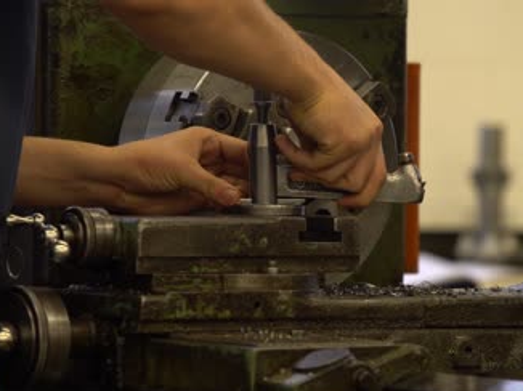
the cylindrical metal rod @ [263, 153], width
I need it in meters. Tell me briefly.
A gripper closing on the cylindrical metal rod @ [263, 153] needs an opening of about 0.032 meters.
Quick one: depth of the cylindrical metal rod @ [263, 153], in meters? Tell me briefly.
In this image, the depth of the cylindrical metal rod @ [263, 153] is roughly 2.813 meters.
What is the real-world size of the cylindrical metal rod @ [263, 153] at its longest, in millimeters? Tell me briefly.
Measured along its longest side, the cylindrical metal rod @ [263, 153] is about 140 millimeters.
